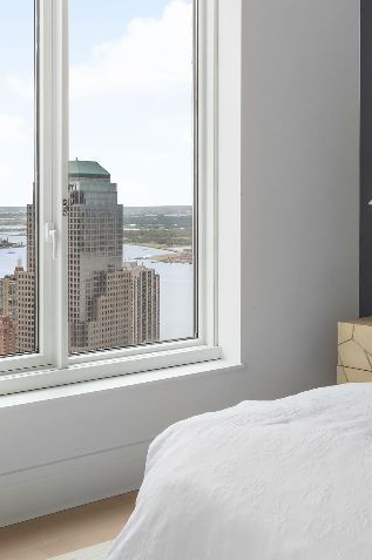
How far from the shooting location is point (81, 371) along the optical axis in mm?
3130

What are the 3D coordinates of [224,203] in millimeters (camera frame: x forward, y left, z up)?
(3560, -164, 323)

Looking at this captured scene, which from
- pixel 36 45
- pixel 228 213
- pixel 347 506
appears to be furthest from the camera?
pixel 228 213

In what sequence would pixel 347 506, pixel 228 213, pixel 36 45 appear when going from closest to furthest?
pixel 347 506
pixel 36 45
pixel 228 213

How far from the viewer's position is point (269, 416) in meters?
2.05

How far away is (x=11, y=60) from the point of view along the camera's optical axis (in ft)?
9.68

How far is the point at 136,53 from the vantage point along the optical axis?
3.34 metres

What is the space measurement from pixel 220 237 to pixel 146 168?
45 centimetres

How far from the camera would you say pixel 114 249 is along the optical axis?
3.33 meters

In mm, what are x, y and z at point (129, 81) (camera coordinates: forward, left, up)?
(3329, 225, 796)

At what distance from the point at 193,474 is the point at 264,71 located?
2202 mm

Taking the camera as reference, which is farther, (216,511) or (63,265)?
(63,265)

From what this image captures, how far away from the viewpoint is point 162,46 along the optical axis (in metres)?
3.43

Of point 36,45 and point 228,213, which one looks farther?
point 228,213

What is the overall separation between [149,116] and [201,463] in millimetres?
1920

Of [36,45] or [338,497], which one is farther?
[36,45]

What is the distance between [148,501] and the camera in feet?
5.97

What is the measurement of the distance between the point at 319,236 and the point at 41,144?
1.43 metres

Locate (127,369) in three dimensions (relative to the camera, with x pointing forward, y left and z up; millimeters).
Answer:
(3288, 228, -344)

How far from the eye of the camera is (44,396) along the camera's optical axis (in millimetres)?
2932

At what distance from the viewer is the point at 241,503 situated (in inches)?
65.3

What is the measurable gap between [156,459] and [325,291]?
2.02m

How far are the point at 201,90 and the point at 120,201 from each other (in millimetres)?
635
